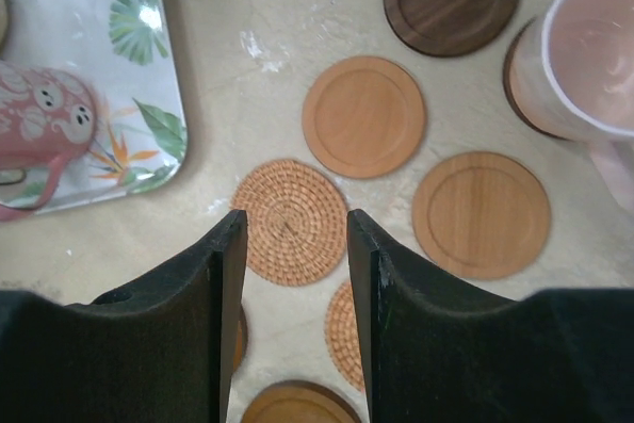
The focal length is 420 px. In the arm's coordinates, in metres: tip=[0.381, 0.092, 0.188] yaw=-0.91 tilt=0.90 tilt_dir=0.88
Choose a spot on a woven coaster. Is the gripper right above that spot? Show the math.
Woven coaster: pixel (296, 209)
Spot straight below the gripper: (360, 188)
Gap right in the image ≈ -0.048 m
Gap up in the image ≈ -0.017 m
Image right, in the arm's axes = (cos(yaw), sin(yaw)) = (cos(-0.91), sin(-0.91)) = (0.614, -0.790)
Image up, in the arm's axes = (-sin(yaw), cos(yaw)) = (0.790, 0.614)
Move = gap right * image right + gap up * image up = -0.048 * (0.614, -0.790) + (-0.017) * (0.790, 0.614) = (-0.043, 0.027) m
Goal = tip + move = (0.381, 0.092) + (-0.043, 0.027) = (0.338, 0.119) m
Length of the move = sqrt((-0.043)^2 + 0.027^2) = 0.051 m
Lined up (within 0.02 m)? 0.051 >= 0.02, so no
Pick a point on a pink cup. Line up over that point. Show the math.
Pink cup: pixel (19, 118)
Spot straight below the gripper: (360, 188)
Gap right in the image ≈ -0.228 m
Gap up in the image ≈ 0.051 m
Image right, in the arm's axes = (cos(yaw), sin(yaw)) = (cos(-0.91), sin(-0.91)) = (0.614, -0.790)
Image up, in the arm's axes = (-sin(yaw), cos(yaw)) = (0.790, 0.614)
Move = gap right * image right + gap up * image up = -0.228 * (0.614, -0.790) + 0.051 * (0.790, 0.614) = (-0.100, 0.211) m
Goal = tip + move = (0.381, 0.092) + (-0.100, 0.211) = (0.281, 0.303) m
Length of the move = sqrt((-0.100)^2 + 0.211^2) = 0.233 m
Lined up to begin with (within 0.02 m)? 0.233 >= 0.02, so no
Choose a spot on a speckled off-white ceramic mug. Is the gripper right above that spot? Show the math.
Speckled off-white ceramic mug: pixel (571, 76)
Spot straight below the gripper: (360, 188)
Gap right in the image ≈ 0.141 m
Gap up in the image ≈ 0.077 m
Image right, in the arm's axes = (cos(yaw), sin(yaw)) = (cos(-0.91), sin(-0.91)) = (0.614, -0.790)
Image up, in the arm's axes = (-sin(yaw), cos(yaw)) = (0.790, 0.614)
Move = gap right * image right + gap up * image up = 0.141 * (0.614, -0.790) + 0.077 * (0.790, 0.614) = (0.147, -0.064) m
Goal = tip + move = (0.381, 0.092) + (0.147, -0.064) = (0.528, 0.028) m
Length of the move = sqrt(0.147^2 + (-0.064)^2) = 0.160 m
Lined up (within 0.02 m)? 0.160 >= 0.02, so no
